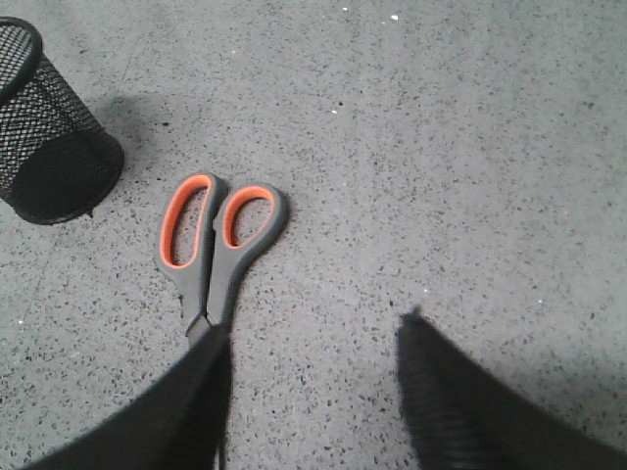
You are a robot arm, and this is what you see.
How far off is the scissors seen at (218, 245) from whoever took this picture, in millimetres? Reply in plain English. The scissors seen at (218, 245) lies at roughly 276 millimetres from the camera.
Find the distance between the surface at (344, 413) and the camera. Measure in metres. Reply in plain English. The distance from the camera to the surface at (344, 413) is 0.225 metres.
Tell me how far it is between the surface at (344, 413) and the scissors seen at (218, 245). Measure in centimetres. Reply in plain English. The surface at (344, 413) and the scissors seen at (218, 245) are 11.5 centimetres apart.
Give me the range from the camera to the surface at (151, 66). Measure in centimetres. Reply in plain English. The estimated depth of the surface at (151, 66) from the camera is 39.8 centimetres.
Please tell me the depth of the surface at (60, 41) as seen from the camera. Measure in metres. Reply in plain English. From the viewpoint of this photo, the surface at (60, 41) is 0.436 metres away.
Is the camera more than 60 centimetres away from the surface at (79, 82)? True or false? false
